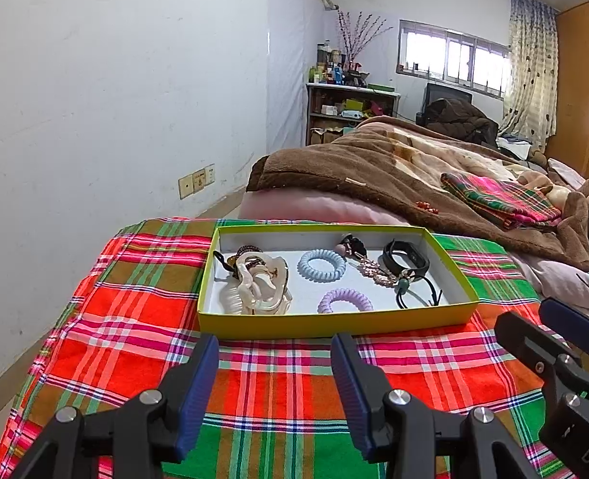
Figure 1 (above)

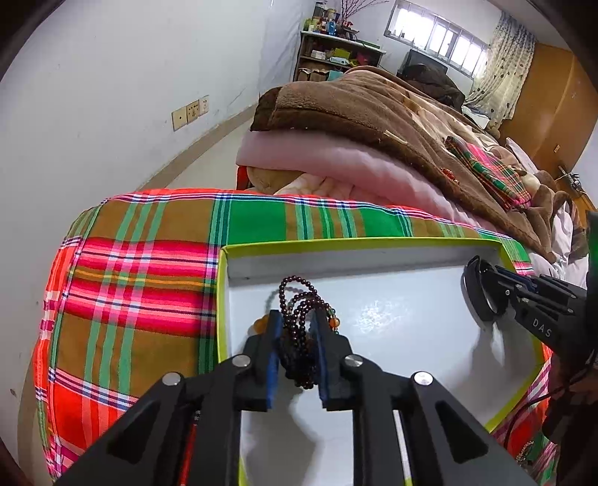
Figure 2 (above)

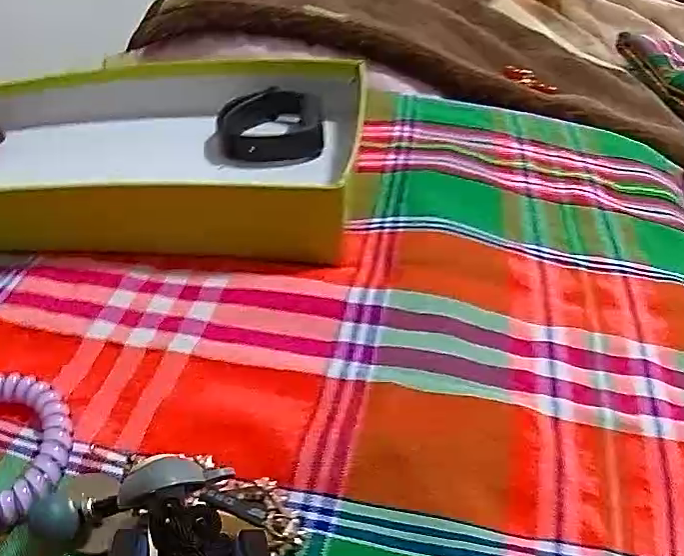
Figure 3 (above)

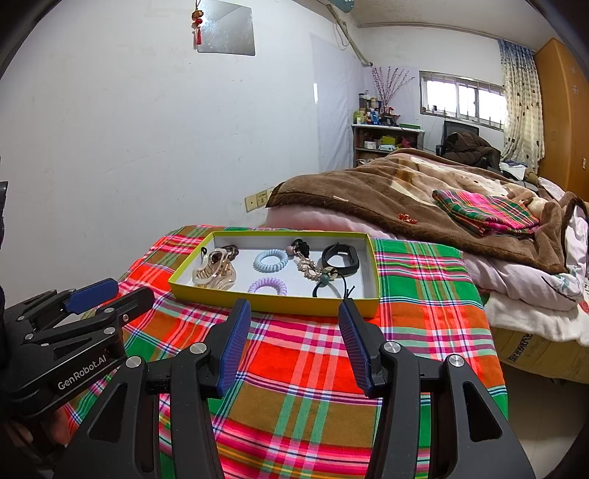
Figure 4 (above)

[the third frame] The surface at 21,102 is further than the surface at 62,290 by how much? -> 5.3 inches.
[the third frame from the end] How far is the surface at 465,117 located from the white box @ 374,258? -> 67.2 inches.
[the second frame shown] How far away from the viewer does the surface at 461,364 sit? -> 5.2 inches.
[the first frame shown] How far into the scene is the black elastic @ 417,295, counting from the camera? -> 12.2 inches.
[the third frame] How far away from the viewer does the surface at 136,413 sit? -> 6.6 inches.
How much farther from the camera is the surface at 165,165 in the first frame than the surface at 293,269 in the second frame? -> 36.4 inches.
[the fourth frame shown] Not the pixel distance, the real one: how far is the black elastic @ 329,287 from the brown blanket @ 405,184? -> 23.7 inches.
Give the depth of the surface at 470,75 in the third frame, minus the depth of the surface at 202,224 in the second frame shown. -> 12.3 inches.
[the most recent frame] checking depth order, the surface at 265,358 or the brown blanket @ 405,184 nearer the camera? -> The surface at 265,358.
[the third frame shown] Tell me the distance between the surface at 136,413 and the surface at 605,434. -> 5.5 inches.
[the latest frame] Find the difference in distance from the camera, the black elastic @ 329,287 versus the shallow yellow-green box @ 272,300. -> 1.7 inches.
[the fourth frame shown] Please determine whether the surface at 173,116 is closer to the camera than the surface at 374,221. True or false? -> False.
